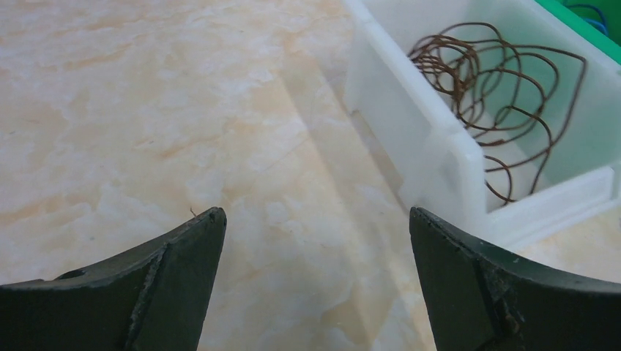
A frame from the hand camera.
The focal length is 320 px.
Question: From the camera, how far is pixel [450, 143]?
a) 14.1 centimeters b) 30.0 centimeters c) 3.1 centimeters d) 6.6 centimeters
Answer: a

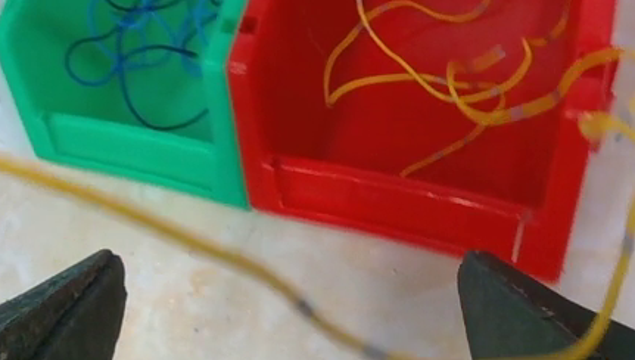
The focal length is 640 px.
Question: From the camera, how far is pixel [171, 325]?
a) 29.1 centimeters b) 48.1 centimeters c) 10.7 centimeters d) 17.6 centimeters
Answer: a

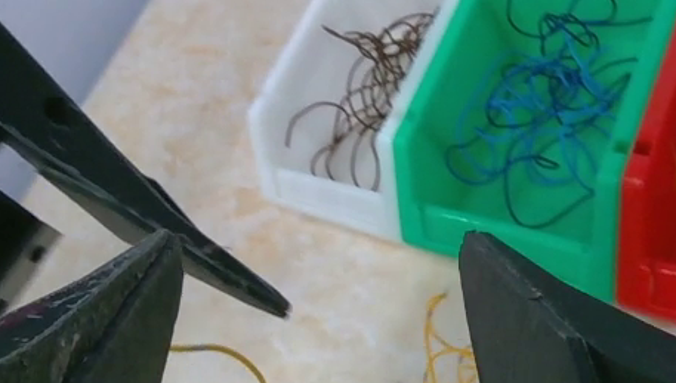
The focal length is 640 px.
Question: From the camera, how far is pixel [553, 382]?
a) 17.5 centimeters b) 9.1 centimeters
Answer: b

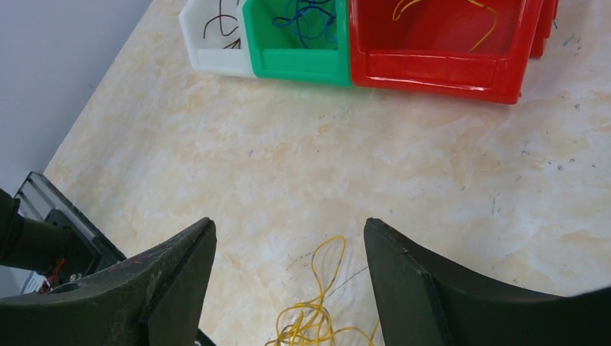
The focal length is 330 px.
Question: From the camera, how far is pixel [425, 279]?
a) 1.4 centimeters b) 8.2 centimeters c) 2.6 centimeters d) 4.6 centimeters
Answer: b

